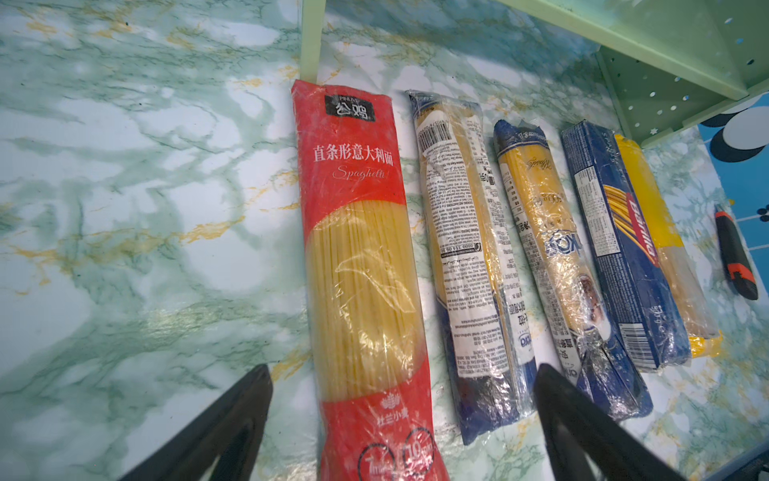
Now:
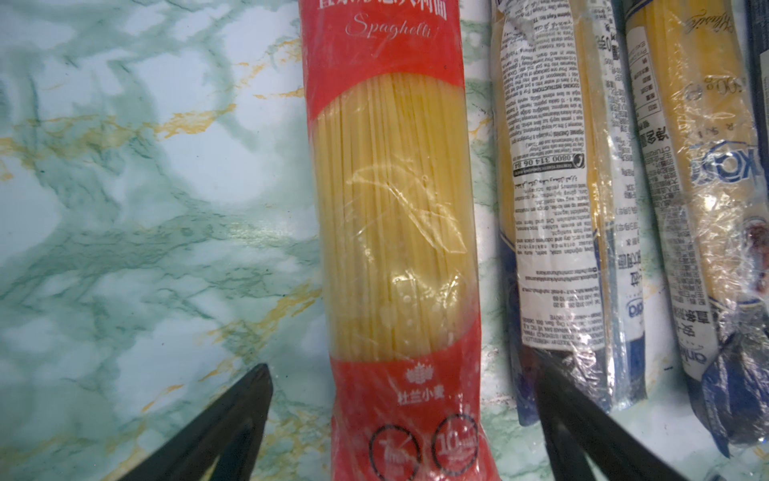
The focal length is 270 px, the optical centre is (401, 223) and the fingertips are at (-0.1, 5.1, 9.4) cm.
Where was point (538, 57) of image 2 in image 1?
[448, 186]
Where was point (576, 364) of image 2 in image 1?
[493, 385]
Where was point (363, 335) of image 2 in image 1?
[348, 378]
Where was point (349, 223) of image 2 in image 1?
[337, 298]
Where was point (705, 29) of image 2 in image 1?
[537, 167]
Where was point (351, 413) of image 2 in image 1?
[342, 443]
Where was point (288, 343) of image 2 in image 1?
[281, 403]
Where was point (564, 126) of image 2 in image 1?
[467, 226]
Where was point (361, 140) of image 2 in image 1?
[343, 243]
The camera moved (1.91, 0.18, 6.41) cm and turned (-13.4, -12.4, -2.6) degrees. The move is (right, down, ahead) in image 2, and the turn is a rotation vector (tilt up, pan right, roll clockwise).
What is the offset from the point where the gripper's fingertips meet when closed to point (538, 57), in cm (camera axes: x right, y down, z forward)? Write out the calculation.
Match in image 1: (448, 186)
Lens distortion: small, but non-square pixels can throw off triangulation
Depth by eye ≈ 13.7 cm
Right of the camera ≈ 6.9 cm
Down from the camera ≈ -7.9 cm
From the fingertips = (right, down, depth) − fingertips = (6.9, -7.9, 13.7) − (-0.1, 5.1, 9.4) = (7.0, -13.0, 4.3) cm
Between the fingers? no
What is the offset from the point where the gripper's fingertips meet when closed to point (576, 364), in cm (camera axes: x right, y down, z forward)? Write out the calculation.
Match in image 1: (493, 385)
Lens distortion: small, but non-square pixels can throw off triangulation
Depth by eye ≈ 13.3 cm
Right of the camera ≈ 8.6 cm
Down from the camera ≈ 6.6 cm
From the fingertips = (right, down, depth) − fingertips = (8.6, 6.6, 13.3) − (-0.1, 5.1, 9.4) = (8.7, 1.5, 3.9) cm
Between the fingers? no
